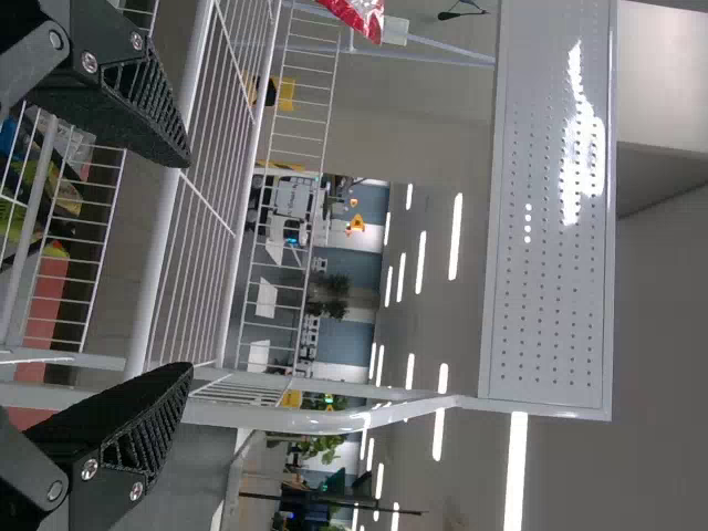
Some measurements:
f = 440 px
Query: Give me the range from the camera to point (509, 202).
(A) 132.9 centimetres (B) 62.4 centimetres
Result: B
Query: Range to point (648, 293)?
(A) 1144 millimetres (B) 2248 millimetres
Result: B
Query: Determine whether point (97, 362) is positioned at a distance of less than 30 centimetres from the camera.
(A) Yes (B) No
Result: B
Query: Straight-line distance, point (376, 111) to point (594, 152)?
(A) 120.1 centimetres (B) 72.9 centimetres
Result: A
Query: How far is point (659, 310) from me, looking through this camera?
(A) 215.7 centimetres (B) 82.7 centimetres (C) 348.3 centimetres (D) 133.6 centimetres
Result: A
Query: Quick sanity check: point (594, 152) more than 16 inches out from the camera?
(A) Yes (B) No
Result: A
